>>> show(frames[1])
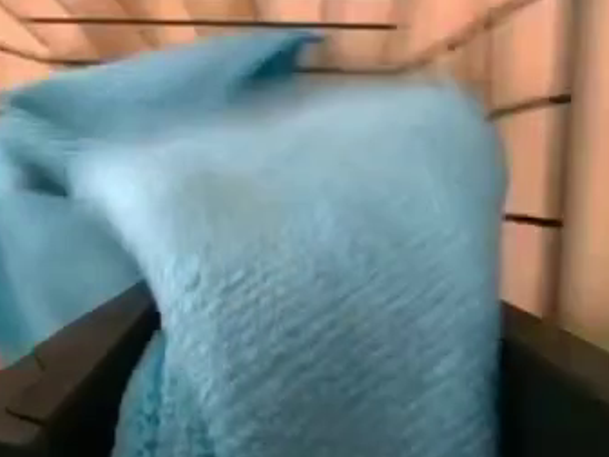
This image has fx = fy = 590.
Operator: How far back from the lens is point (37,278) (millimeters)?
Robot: 183
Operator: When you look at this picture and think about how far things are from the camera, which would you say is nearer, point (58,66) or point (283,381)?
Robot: point (283,381)
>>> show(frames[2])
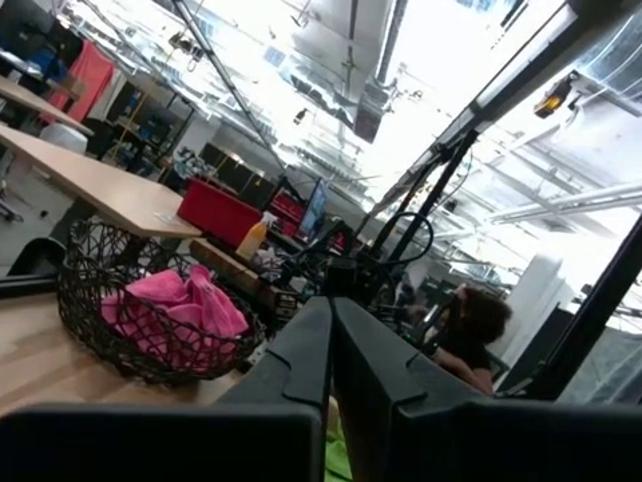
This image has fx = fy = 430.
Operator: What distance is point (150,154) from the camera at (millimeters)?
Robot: 4980
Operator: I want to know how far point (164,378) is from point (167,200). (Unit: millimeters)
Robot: 2121
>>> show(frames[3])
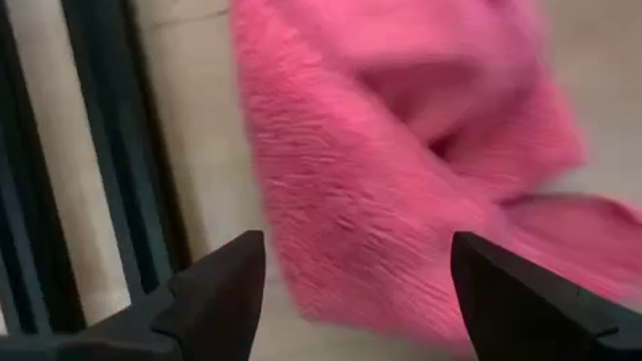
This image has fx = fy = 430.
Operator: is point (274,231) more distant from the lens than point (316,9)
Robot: yes
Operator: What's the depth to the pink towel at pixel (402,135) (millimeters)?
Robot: 136
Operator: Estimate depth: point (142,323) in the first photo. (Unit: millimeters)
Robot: 84
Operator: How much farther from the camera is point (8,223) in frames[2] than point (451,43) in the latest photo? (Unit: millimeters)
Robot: 3002
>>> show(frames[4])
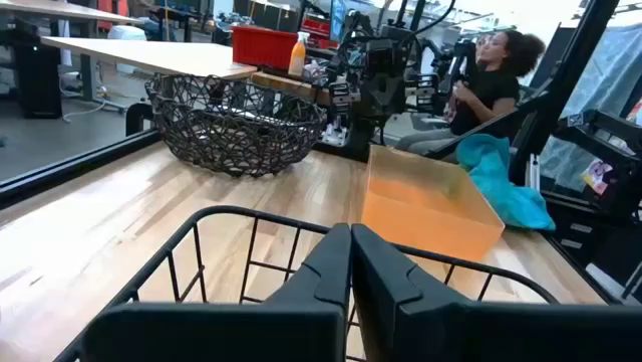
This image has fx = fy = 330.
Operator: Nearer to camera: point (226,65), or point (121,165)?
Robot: point (121,165)
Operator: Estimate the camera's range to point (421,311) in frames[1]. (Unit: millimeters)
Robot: 84
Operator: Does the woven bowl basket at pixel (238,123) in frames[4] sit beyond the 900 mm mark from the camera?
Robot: no
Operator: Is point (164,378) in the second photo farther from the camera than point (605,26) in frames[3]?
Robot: yes
